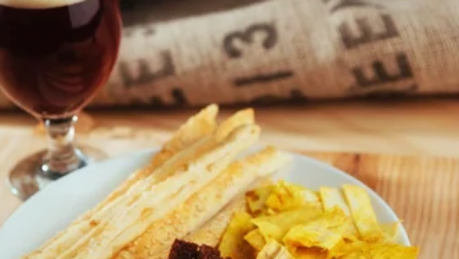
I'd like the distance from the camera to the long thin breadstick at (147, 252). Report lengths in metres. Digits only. 0.988
